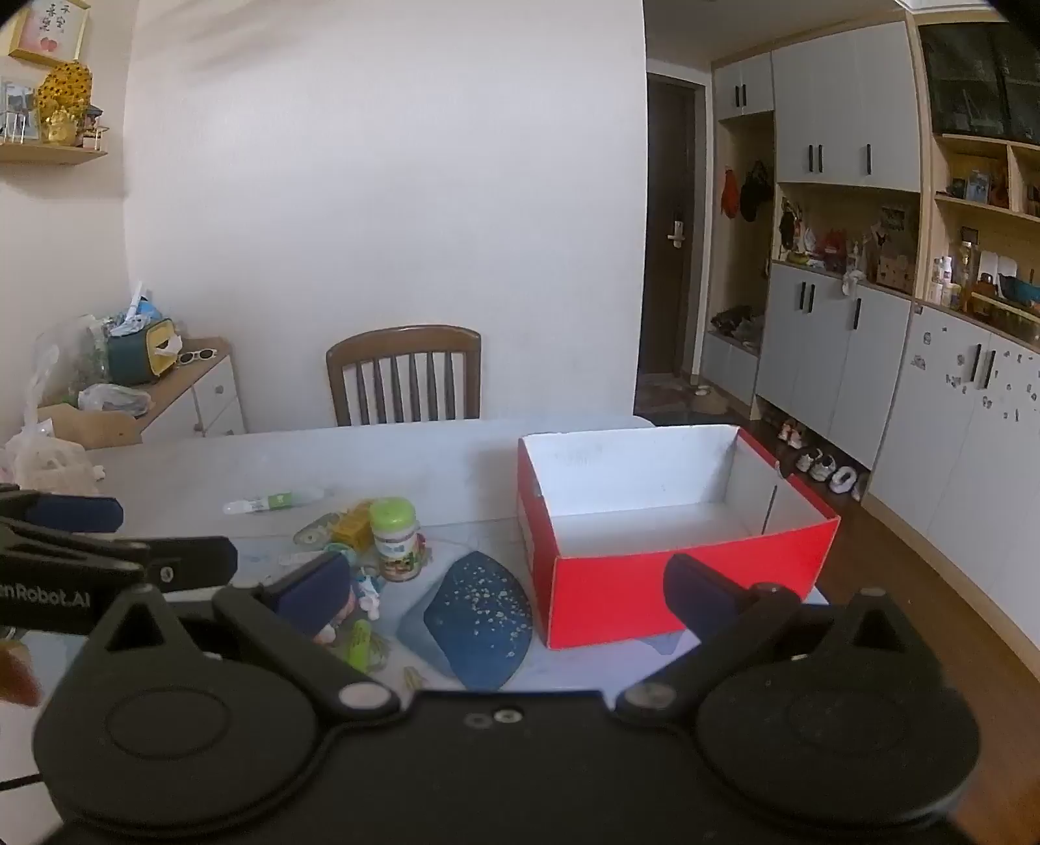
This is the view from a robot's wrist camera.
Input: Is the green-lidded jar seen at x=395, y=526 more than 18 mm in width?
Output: Yes
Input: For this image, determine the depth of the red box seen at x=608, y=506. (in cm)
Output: 58.0 cm
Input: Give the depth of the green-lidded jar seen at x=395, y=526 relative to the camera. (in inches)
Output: 17.5 in
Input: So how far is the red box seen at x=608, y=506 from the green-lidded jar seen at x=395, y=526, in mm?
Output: 266 mm
